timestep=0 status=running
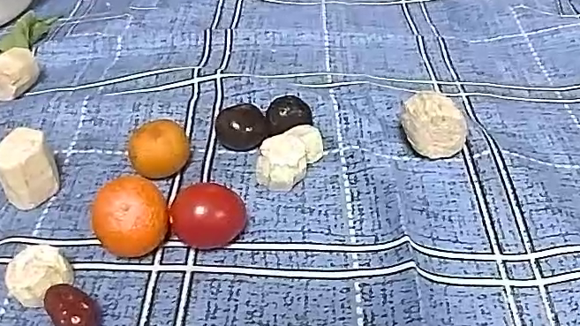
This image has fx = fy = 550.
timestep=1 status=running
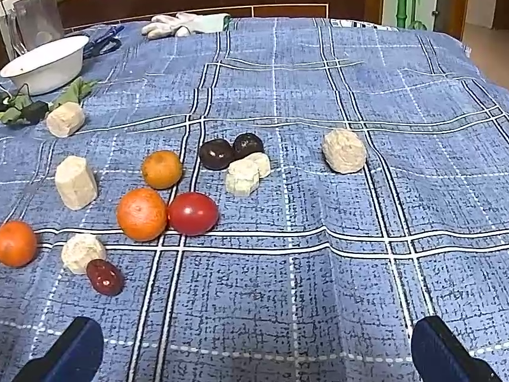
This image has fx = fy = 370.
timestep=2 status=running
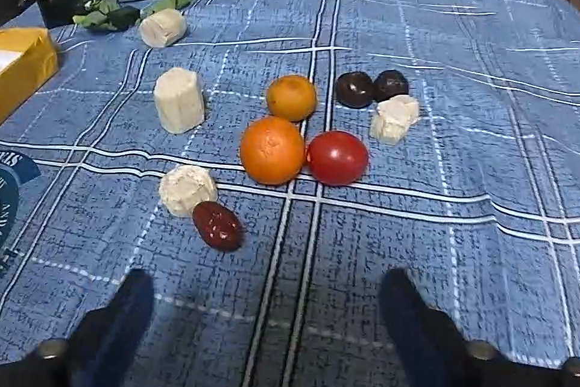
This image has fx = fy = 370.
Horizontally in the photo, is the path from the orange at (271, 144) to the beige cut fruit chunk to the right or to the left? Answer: Left.
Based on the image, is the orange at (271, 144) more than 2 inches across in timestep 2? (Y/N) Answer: N.
